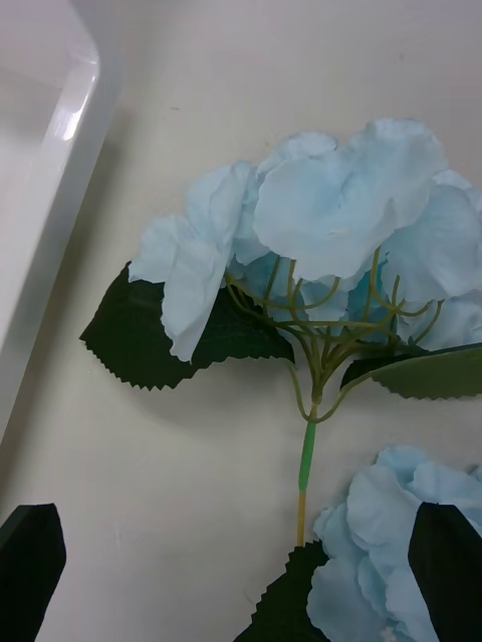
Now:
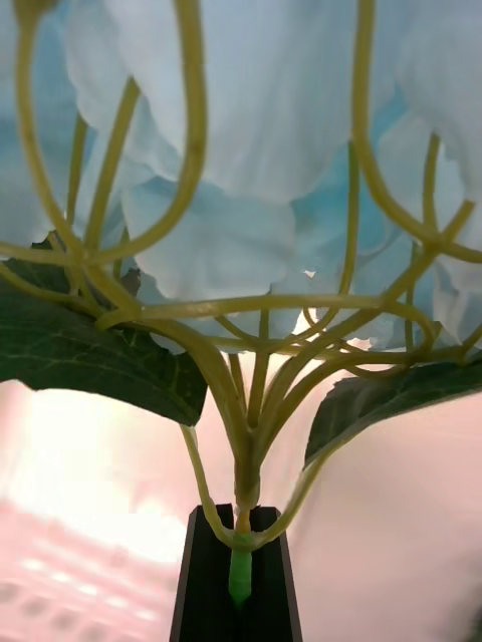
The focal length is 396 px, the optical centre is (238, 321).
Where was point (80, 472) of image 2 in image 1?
out of view
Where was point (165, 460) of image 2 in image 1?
out of view
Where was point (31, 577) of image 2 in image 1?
out of view
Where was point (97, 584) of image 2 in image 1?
out of view
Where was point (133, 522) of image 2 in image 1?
out of view
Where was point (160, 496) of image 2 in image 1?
out of view
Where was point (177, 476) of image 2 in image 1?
out of view
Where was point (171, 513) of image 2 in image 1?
out of view
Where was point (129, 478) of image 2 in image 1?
out of view
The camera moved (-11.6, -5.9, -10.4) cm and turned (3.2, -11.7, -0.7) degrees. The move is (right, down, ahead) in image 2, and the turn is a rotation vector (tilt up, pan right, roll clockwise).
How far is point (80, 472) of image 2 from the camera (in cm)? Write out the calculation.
Same point in image 1: out of view, so can't triangulate
Depth: about 31.9 cm
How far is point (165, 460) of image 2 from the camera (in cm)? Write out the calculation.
Same point in image 1: out of view, so can't triangulate
Depth: about 31.5 cm
